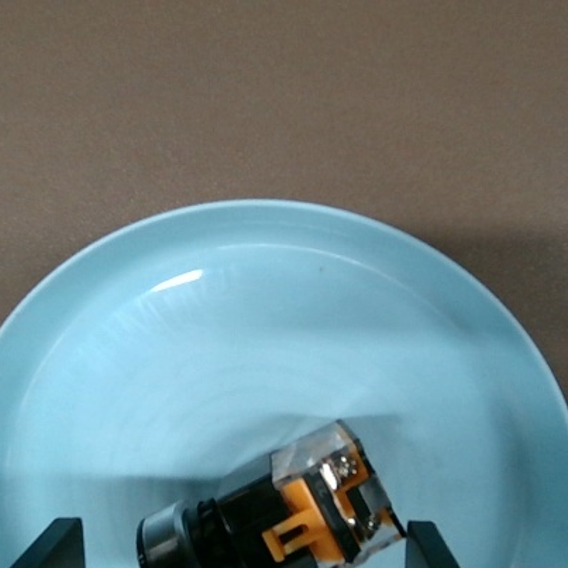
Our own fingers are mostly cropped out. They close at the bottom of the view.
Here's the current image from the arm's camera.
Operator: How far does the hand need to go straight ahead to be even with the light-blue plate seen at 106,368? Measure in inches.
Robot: 0.3in.
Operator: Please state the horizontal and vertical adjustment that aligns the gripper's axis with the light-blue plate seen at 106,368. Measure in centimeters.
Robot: Left: 4.3cm / up: 5.4cm.
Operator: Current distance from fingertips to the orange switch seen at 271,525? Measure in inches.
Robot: 0.9in.
